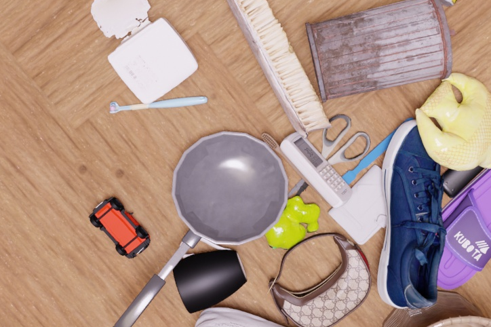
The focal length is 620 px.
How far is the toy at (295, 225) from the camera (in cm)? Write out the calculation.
Opposite edges: (302, 198), (270, 247)
Actual size parallel to the image plane ≈ 9.3 cm
Size in pixels = sqrt((302 - 270)^2 + (247 - 198)^2) = 59 px
Depth = focal length * actual size / size in pixels = 620 * 9.3 / 59 = 97.7 cm
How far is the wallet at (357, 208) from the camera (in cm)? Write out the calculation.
Opposite edges: (381, 168), (333, 219)
Actual size parallel to the image plane ≈ 11.3 cm
Size in pixels = sqrt((381 - 333)^2 + (219 - 168)^2) = 70 px
Depth = focal length * actual size / size in pixels = 620 * 11.3 / 70 = 100.1 cm
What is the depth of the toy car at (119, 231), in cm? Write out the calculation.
Opposite edges: (98, 204), (142, 252)
Actual size parallel to the image plane ≈ 10.3 cm
Size in pixels = sqrt((142 - 98)^2 + (252 - 204)^2) = 65 px
Depth = focal length * actual size / size in pixels = 620 * 10.3 / 65 = 98.2 cm
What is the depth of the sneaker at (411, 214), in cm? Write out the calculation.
Opposite edges: (415, 120), (405, 308)
Actual size parallel to the image plane ≈ 28.3 cm
Size in pixels = sqrt((415 - 405)^2 + (308 - 120)^2) = 188 px
Depth = focal length * actual size / size in pixels = 620 * 28.3 / 188 = 93.3 cm
